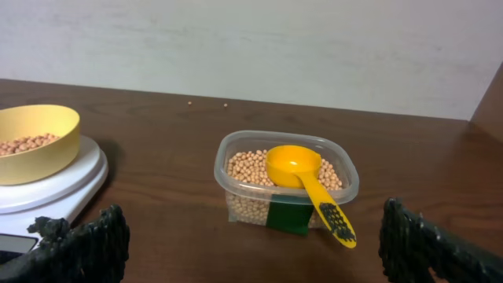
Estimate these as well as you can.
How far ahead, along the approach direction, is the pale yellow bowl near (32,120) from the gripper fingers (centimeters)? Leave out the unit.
23.3

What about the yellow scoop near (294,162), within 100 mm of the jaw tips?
No

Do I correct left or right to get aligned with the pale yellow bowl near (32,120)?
left

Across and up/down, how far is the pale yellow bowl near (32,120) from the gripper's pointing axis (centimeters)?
left 28.1, then down 4.1

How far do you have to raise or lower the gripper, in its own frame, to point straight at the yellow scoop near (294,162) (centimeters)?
down 8.3

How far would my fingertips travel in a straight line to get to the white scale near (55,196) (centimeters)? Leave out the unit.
27.7

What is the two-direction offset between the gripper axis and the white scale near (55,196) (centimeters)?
left 21.1, then down 9.8

